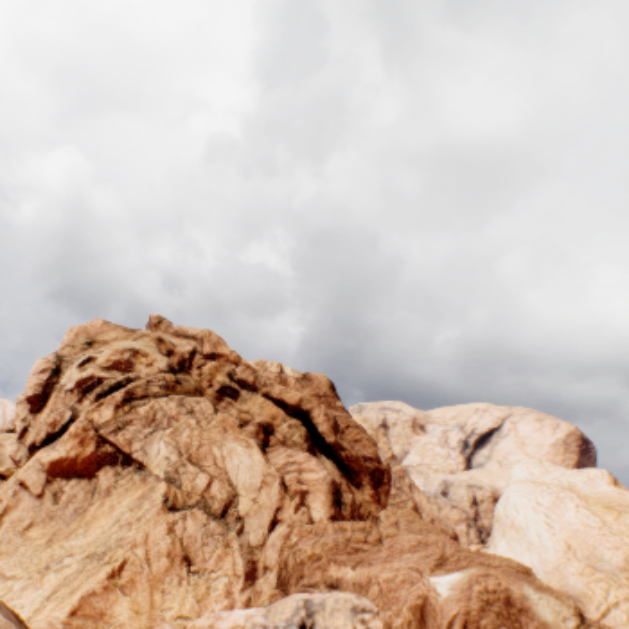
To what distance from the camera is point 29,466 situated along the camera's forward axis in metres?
34.6

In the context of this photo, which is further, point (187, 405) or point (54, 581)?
point (187, 405)

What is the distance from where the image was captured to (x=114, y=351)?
4006cm

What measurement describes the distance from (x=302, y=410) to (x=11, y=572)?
25.0 meters

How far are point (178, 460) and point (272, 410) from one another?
11.0 m

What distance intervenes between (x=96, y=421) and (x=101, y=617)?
41.5 ft

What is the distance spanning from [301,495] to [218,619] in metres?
14.0

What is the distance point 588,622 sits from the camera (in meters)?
27.3

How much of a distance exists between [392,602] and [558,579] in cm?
1237

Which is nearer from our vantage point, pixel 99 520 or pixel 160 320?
pixel 99 520

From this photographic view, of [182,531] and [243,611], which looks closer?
[243,611]

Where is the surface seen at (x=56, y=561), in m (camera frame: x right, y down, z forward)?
(-15.08, 14.66, 30.32)

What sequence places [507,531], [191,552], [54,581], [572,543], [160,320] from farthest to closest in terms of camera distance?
[160,320] → [507,531] → [572,543] → [191,552] → [54,581]

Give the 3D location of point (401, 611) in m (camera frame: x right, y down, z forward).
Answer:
(4.09, 14.63, 27.14)

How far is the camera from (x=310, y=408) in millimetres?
47562

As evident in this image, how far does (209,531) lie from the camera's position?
33.5 meters

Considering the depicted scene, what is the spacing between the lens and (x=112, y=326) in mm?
45340

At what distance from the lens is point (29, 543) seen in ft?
103

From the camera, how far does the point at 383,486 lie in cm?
5236

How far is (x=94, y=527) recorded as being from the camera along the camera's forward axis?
32.1 meters

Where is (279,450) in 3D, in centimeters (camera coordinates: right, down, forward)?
(-286, 1073, 4280)

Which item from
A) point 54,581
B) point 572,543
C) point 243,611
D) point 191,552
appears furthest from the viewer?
point 572,543

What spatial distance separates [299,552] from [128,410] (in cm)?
1472
